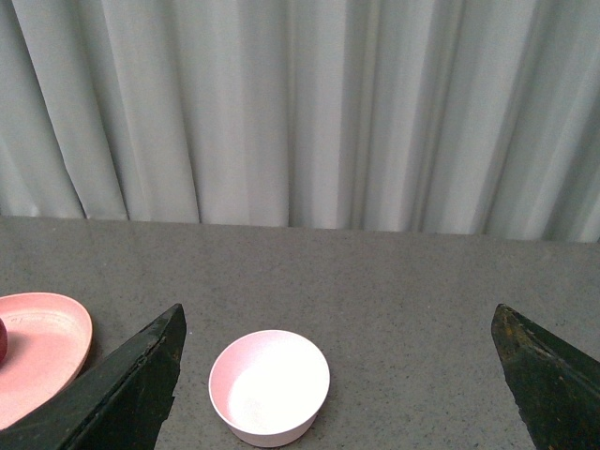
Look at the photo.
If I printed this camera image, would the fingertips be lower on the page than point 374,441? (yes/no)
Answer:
no
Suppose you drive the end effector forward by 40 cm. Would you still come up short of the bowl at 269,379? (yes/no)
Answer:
no
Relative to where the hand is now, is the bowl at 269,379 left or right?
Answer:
left
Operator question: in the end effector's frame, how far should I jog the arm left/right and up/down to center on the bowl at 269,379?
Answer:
left by 4.4 cm; down by 29.1 cm
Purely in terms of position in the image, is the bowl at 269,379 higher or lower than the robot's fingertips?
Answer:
lower
